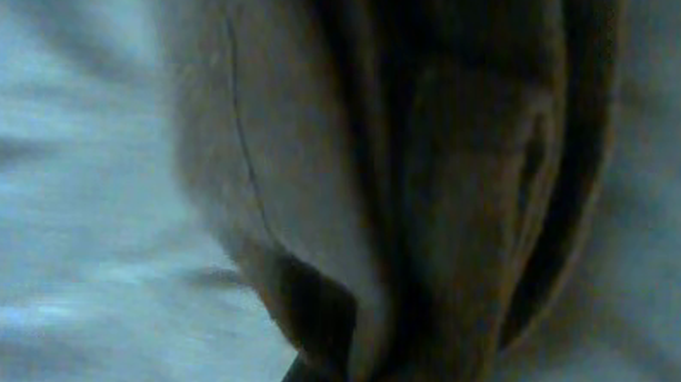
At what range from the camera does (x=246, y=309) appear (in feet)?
0.572

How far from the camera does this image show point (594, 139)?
133 millimetres

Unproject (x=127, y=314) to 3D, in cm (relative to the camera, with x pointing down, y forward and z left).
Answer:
(4.0, 18.9, 6.9)

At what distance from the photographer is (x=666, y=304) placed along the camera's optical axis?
14.6 cm

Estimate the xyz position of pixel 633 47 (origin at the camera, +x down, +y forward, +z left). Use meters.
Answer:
(-0.033, 0.121, -0.067)

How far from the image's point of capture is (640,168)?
134 mm

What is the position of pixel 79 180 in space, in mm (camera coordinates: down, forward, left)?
(-3, 175, 80)

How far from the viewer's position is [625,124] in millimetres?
130

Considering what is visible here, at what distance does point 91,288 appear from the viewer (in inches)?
7.46

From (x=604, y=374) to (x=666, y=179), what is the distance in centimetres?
6.3

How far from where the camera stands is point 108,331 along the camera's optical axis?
195mm

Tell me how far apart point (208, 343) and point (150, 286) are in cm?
2.6

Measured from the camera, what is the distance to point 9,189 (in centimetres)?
18.1

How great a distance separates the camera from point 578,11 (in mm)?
120

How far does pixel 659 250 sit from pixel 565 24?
6.5 centimetres

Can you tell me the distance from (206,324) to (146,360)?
0.031 meters
